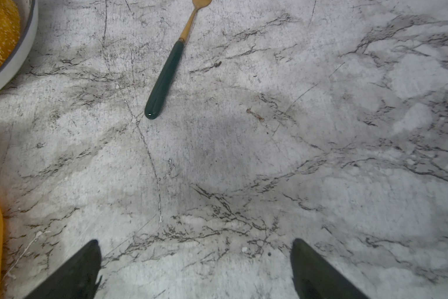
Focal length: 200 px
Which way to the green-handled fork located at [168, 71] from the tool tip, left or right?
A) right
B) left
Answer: B
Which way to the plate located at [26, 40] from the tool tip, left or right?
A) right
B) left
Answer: B
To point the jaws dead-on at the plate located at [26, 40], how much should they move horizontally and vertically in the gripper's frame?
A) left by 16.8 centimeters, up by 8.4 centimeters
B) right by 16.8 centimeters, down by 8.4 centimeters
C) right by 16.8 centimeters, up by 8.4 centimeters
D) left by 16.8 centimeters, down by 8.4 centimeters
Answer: A
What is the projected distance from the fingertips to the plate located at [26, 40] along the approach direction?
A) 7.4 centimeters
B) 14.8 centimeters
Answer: B
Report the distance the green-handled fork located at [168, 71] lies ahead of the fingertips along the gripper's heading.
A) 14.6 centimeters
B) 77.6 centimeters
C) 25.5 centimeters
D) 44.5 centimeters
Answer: A
